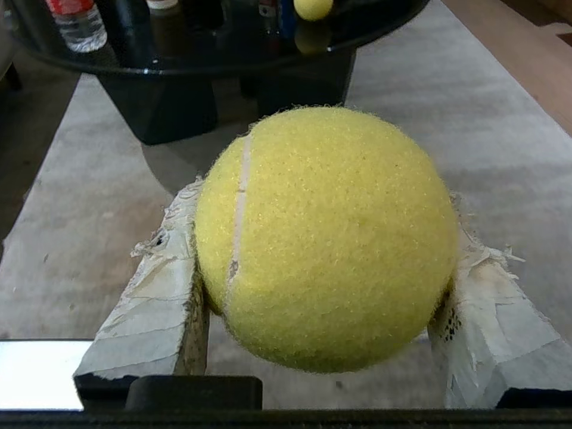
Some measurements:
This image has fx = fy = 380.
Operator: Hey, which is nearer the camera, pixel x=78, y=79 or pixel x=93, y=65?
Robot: pixel x=93, y=65
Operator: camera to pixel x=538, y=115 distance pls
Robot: ~116.0 centimeters
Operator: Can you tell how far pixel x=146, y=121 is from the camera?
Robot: ~108.3 centimeters
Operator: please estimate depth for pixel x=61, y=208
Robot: ~99.8 centimeters
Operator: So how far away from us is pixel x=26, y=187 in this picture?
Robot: ~106.3 centimeters
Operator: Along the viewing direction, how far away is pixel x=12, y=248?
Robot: ~91.9 centimeters
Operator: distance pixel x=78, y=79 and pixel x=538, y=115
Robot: ~155.5 centimeters
